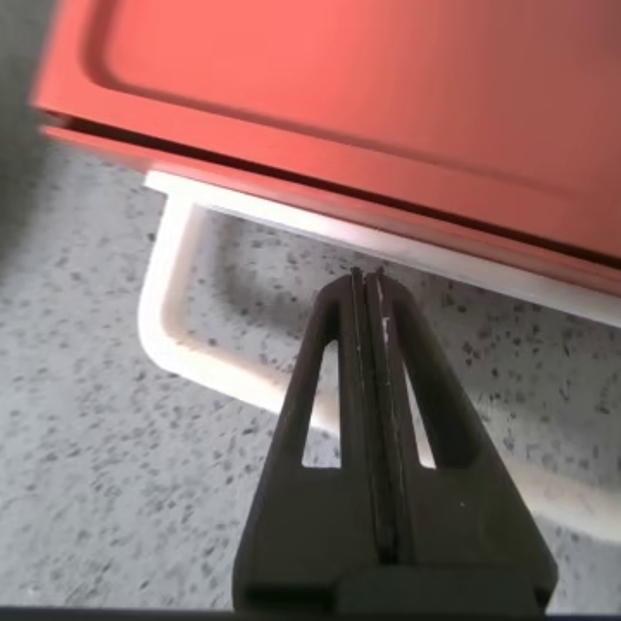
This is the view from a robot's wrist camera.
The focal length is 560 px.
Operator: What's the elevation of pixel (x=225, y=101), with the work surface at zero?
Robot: Approx. 75 mm.
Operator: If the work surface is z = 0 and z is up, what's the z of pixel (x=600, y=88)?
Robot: Approx. 76 mm.
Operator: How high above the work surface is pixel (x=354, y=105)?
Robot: Approx. 76 mm.
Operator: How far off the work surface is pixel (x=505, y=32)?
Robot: Approx. 75 mm.
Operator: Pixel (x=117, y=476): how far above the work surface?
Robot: Approx. 0 mm.
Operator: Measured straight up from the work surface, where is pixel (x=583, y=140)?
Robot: Approx. 77 mm.
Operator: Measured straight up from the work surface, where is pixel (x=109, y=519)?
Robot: Approx. 0 mm.
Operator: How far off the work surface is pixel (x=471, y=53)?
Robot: Approx. 76 mm.
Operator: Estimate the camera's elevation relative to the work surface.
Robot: Approx. 186 mm.
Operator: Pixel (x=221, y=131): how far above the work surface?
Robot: Approx. 80 mm.
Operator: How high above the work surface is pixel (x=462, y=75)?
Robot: Approx. 76 mm.
